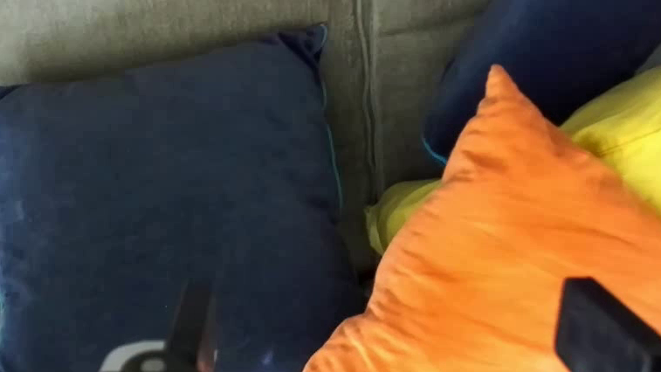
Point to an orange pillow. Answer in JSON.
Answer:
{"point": [519, 276]}
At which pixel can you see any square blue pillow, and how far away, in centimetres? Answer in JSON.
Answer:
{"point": [168, 205], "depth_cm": 62.0}
